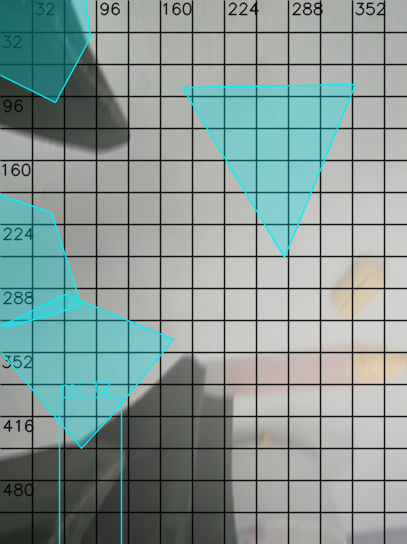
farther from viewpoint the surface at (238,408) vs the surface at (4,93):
the surface at (238,408)
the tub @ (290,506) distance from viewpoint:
44cm
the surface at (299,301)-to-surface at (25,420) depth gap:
6cm
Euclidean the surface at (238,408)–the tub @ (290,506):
9cm
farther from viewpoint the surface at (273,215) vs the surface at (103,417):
the surface at (103,417)
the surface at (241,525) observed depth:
43cm
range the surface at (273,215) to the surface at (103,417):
25cm
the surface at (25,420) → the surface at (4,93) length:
41cm
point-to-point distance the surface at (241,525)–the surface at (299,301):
19cm
